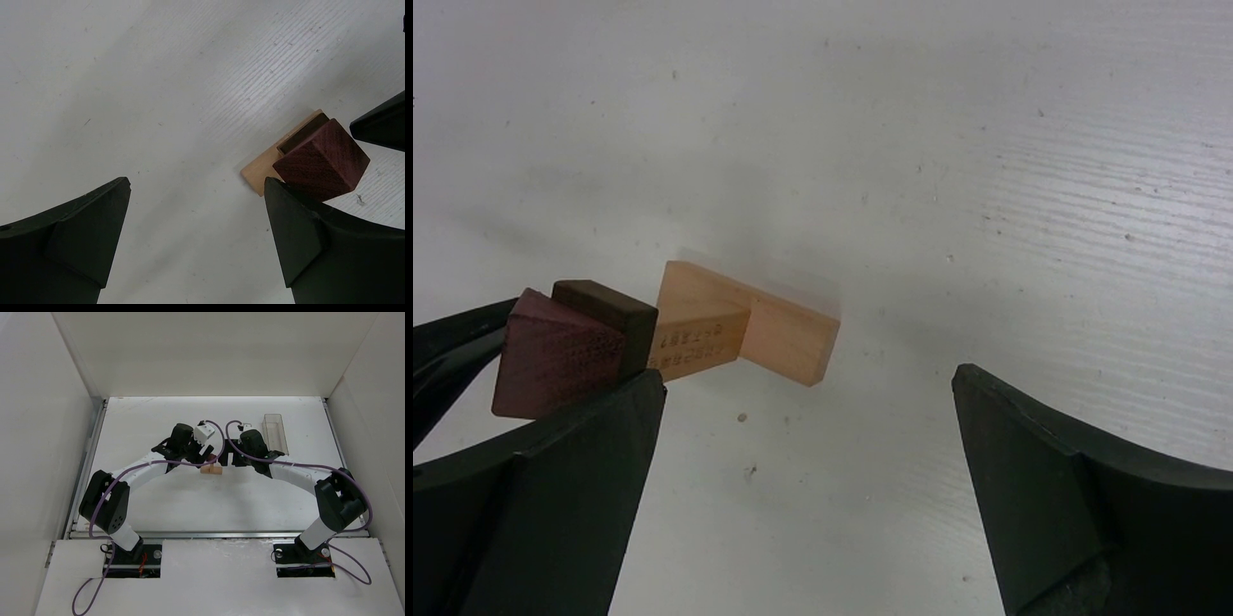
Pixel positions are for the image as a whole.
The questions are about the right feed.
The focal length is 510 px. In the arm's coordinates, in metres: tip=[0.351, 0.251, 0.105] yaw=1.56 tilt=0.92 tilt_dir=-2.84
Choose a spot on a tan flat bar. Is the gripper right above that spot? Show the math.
Tan flat bar: pixel (791, 339)
Going straight down, the gripper lands at: (881, 353)
Gap right in the picture ≈ -0.036 m
Gap up in the picture ≈ 0.007 m
Picture right, in the arm's axes = (cos(yaw), sin(yaw)) = (cos(1.56), sin(1.56)) = (0.011, 1.000)
Picture up, in the arm's axes = (-sin(yaw), cos(yaw)) = (-1.000, 0.011)
Move = gap right × picture right + gap up × picture up = -0.036 × (0.011, 1.000) + 0.007 × (-1.000, 0.011) = (-0.007, -0.036) m
Target = tip + move = (0.351, 0.251) + (-0.007, -0.036) = (0.344, 0.215) m
Length of the move = √((-0.007)² + (-0.036)²) = 0.037 m
Lined up (within 0.02 m)? 0.037 ≥ 0.02, so no
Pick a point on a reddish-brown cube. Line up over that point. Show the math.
Reddish-brown cube: pixel (548, 358)
Going straight down, the gripper lands at: (881, 353)
Gap right in the picture ≈ -0.059 m
Gap up in the picture ≈ 0.007 m
Picture right, in the arm's axes = (cos(yaw), sin(yaw)) = (cos(1.56), sin(1.56)) = (0.011, 1.000)
Picture up, in the arm's axes = (-sin(yaw), cos(yaw)) = (-1.000, 0.011)
Move = gap right × picture right + gap up × picture up = -0.059 × (0.011, 1.000) + 0.007 × (-1.000, 0.011) = (-0.008, -0.059) m
Target = tip + move = (0.351, 0.251) + (-0.008, -0.059) = (0.343, 0.192) m
Length of the move = √((-0.008)² + (-0.059)²) = 0.060 m
Already lined up (within 0.02 m)? 0.060 ≥ 0.02, so no
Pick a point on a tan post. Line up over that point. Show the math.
Tan post: pixel (701, 336)
Going straight down, the gripper lands at: (881, 353)
Gap right in the picture ≈ -0.057 m
Gap up in the picture ≈ 0.009 m
Picture right, in the arm's axes = (cos(yaw), sin(yaw)) = (cos(1.56), sin(1.56)) = (0.011, 1.000)
Picture up, in the arm's axes = (-sin(yaw), cos(yaw)) = (-1.000, 0.011)
Move = gap right × picture right + gap up × picture up = -0.057 × (0.011, 1.000) + 0.009 × (-1.000, 0.011) = (-0.010, -0.057) m
Target = tip + move = (0.351, 0.251) + (-0.010, -0.057) = (0.341, 0.194) m
Length of the move = √((-0.010)² + (-0.057)²) = 0.058 m
Already lined up (within 0.02 m)? 0.058 ≥ 0.02, so no
